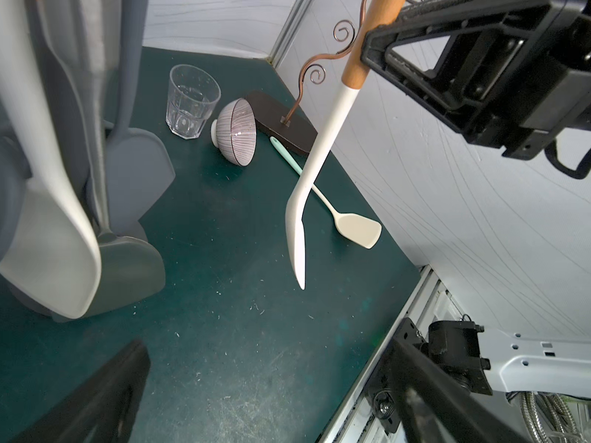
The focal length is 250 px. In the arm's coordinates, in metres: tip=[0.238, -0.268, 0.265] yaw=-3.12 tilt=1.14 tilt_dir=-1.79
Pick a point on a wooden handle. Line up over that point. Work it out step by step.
Wooden handle: pixel (354, 69)
Going straight down, the gripper lands at: (161, 383)
Gap right in the picture ~ 0.029 m
Gap up in the picture ~ 0.135 m
Picture right, in the arm's axes = (cos(yaw), sin(yaw)) = (cos(-3.12), sin(-3.12)) = (-1.000, -0.022)
Picture up, in the arm's axes = (-sin(yaw), cos(yaw)) = (0.022, -1.000)
Move = gap right * picture right + gap up * picture up = 0.029 * (-1.000, -0.022) + 0.135 * (0.022, -1.000) = (-0.026, -0.136) m
New position = tip + move = (0.238, -0.268) + (-0.026, -0.136) = (0.212, -0.404) m
Length of the move = sqrt((-0.026)**2 + (-0.136)**2) = 0.138 m
Lined up already (within 0.02 m)? 0.138 >= 0.02, so no
